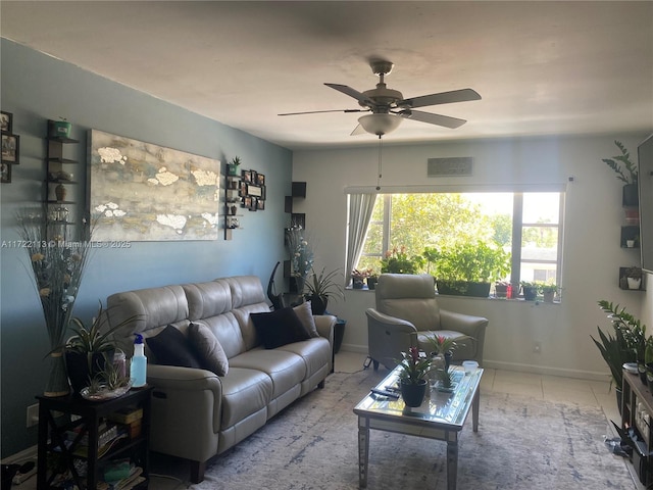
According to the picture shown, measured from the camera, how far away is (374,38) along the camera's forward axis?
2504 mm

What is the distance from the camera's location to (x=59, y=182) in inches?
116

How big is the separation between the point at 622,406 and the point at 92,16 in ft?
13.4

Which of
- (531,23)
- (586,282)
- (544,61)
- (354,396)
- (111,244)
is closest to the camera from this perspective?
(531,23)

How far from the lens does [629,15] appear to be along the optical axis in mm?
2188

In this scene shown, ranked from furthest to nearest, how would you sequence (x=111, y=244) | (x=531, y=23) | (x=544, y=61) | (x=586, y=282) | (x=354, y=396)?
(x=586, y=282) → (x=354, y=396) → (x=111, y=244) → (x=544, y=61) → (x=531, y=23)

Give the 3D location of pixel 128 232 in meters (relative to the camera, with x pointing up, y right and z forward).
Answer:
(0.09, -1.46, 3.51)

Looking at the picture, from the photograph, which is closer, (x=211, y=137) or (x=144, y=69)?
(x=144, y=69)

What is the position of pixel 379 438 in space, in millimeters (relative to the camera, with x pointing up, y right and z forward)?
(-1352, 367, 3328)

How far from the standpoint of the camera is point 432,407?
9.12 ft

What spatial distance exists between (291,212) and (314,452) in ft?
11.6

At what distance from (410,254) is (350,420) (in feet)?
8.50

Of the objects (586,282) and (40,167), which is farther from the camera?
(586,282)

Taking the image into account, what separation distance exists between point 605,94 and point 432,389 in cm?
242

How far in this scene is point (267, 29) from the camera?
2.44 metres

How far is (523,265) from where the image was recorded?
529 cm

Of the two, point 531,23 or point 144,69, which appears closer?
point 531,23

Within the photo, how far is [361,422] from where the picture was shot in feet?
9.00

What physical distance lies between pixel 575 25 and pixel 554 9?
0.24 m

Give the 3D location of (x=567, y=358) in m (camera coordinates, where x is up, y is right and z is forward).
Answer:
(-1.19, 2.52, 4.97)

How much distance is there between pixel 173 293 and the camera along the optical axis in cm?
337

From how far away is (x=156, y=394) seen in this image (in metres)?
2.75

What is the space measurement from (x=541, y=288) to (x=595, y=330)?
65 centimetres
